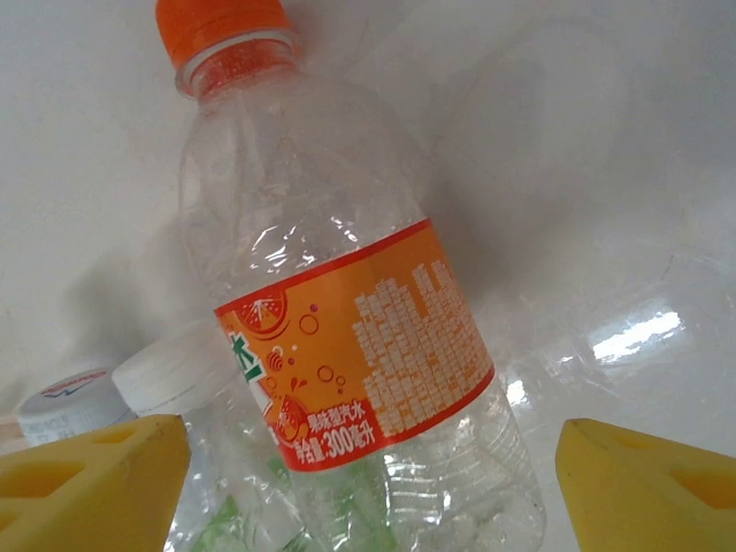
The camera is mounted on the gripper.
Estimate the distance that separates the white screw cap @ <173, 374> and the surface at <305, 343>. [inches] Say it as you would aloud. Answer: two inches
Estimate the distance that separates the surface at <338, 82> and the surface at <611, 380>. [inches] Say it as you would aloud. Answer: five inches
Estimate the distance that separates the surface at <605, 473> and the surface at <59, 297>. [inches] Say it as you would aloud. Answer: eight inches
Estimate the distance that separates the surface at <330, 395> and the surface at <51, 481>. [inches] Say it as you would aloud. Answer: two inches
depth of the white screw cap @ <173, 374>
[inches] Say it as you would aloud. Answer: five inches
